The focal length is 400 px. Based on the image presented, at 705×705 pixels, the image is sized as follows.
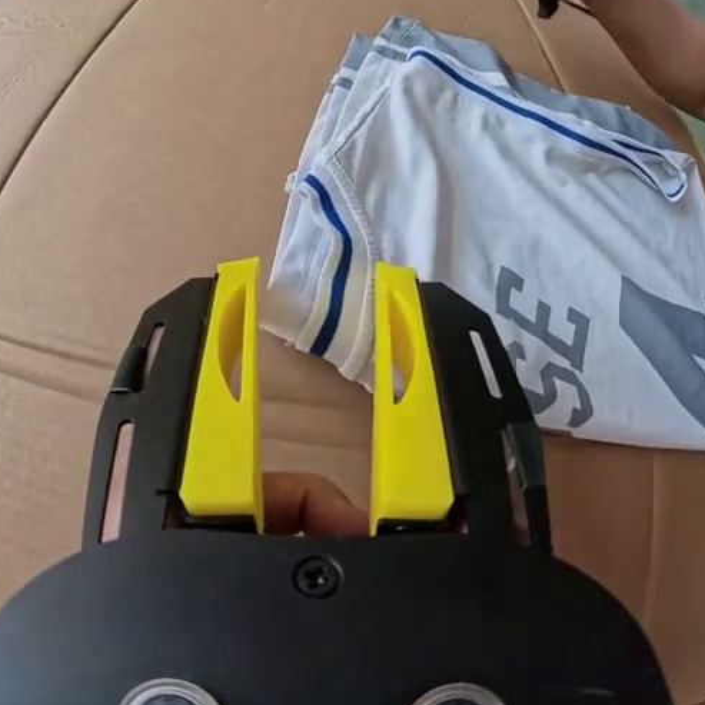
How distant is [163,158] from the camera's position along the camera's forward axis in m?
0.29

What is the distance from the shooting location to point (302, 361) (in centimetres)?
26.6

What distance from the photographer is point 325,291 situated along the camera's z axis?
0.23m

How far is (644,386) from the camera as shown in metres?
0.31

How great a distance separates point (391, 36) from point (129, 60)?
0.30 metres

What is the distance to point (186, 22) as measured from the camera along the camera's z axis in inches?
13.39

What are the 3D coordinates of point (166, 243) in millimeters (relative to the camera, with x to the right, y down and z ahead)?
(-138, -77, 268)

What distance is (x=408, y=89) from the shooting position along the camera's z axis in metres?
0.31

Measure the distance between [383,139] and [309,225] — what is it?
4.07 inches

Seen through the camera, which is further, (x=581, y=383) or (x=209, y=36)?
(x=209, y=36)

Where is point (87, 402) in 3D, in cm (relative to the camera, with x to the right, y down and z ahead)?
(-17.1, 4.0, 23.0)

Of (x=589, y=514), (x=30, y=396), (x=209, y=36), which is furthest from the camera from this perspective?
(x=209, y=36)

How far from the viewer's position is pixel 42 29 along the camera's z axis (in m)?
0.30

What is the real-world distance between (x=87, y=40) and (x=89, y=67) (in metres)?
0.07

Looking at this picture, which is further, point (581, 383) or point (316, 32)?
point (316, 32)

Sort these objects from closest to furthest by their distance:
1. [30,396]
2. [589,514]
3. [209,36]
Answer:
[30,396], [589,514], [209,36]

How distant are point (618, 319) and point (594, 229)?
0.09m

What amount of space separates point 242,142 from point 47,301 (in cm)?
20.9

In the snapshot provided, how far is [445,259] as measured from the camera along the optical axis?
0.933 feet

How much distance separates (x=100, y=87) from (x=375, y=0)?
0.39m

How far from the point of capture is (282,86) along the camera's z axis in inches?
13.08

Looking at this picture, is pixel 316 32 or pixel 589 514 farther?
pixel 316 32

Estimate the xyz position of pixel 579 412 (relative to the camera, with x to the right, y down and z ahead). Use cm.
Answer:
(16.4, 4.9, 27.0)
